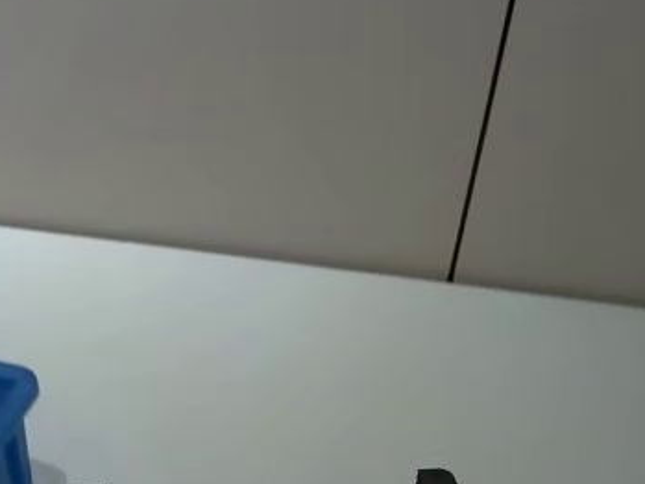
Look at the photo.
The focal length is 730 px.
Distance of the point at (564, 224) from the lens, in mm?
563 mm
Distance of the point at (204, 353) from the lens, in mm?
470 mm
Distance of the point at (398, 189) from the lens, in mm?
563 mm
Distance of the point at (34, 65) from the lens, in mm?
541 mm
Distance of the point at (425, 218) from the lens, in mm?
572 mm
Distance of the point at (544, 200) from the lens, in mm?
556 mm
